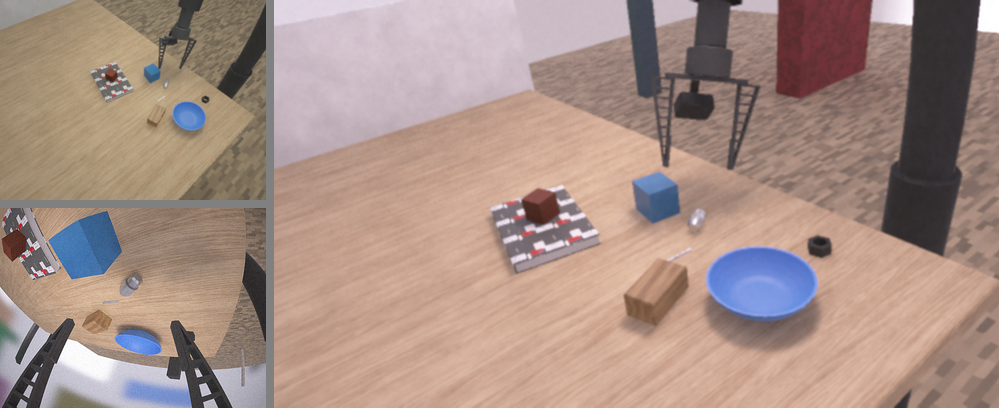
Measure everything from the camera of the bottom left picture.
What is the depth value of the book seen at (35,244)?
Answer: 12.2 cm.
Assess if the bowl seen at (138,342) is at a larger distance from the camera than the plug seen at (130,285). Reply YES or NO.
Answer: YES.
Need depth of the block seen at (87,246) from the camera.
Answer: 7.9 cm.
